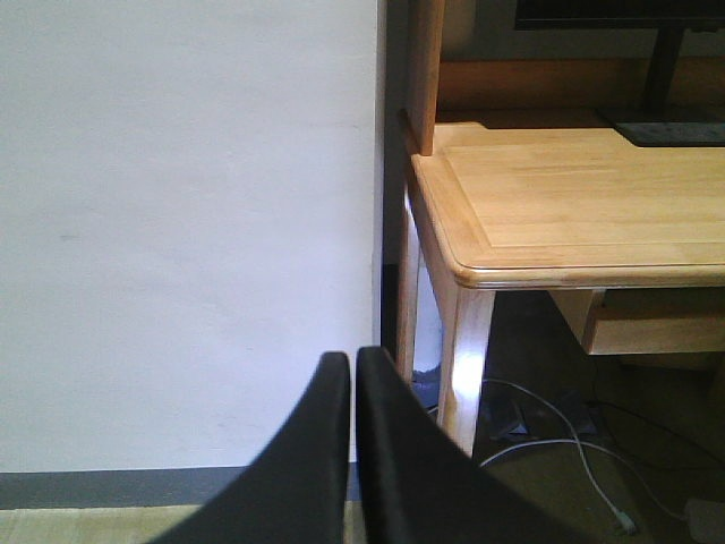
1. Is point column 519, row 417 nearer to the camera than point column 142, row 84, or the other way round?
Looking at point column 142, row 84 and point column 519, row 417, what sits nearer the lens is point column 142, row 84.
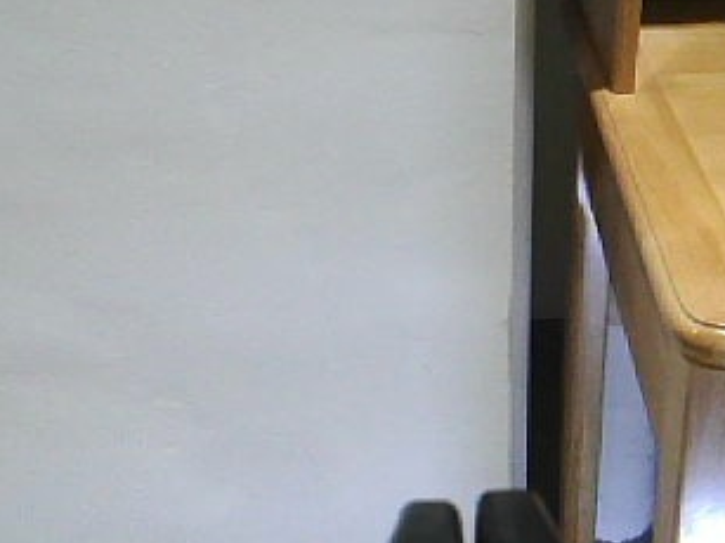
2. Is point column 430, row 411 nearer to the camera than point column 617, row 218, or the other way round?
Looking at point column 617, row 218 and point column 430, row 411, what sits nearer the lens is point column 617, row 218.
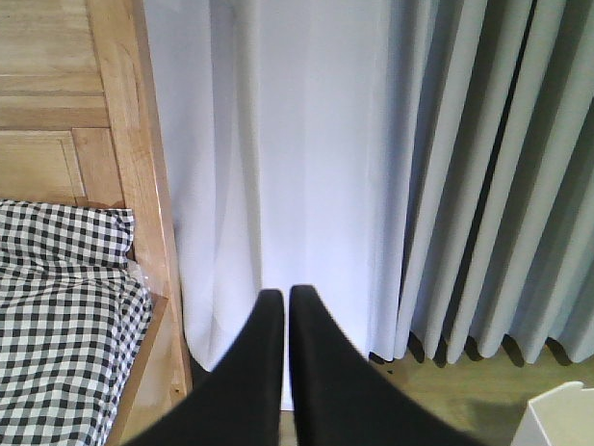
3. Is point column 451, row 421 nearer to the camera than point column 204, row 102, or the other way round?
Looking at point column 204, row 102 and point column 451, row 421, what sits nearer the lens is point column 204, row 102.
